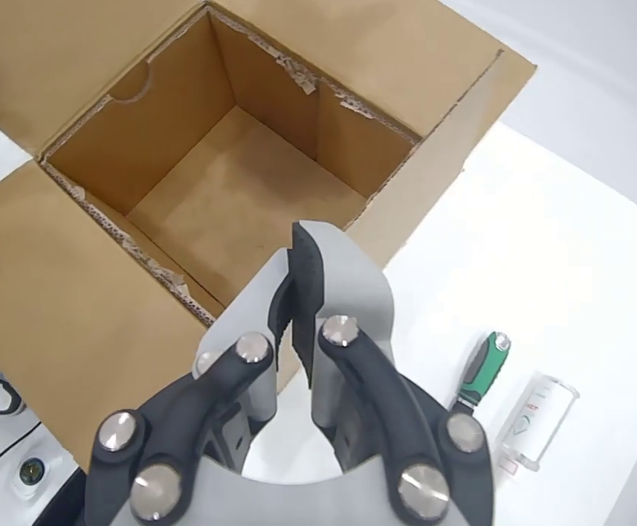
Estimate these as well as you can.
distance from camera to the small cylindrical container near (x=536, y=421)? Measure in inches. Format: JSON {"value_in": 15.0}
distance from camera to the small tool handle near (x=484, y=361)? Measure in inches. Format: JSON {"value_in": 15.7}
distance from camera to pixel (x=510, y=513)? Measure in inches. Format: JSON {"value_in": 15.4}
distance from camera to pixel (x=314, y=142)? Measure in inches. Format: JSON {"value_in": 16.5}
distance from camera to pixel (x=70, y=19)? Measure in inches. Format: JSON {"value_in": 11.8}
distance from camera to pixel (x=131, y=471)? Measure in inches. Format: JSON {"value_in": 2.6}
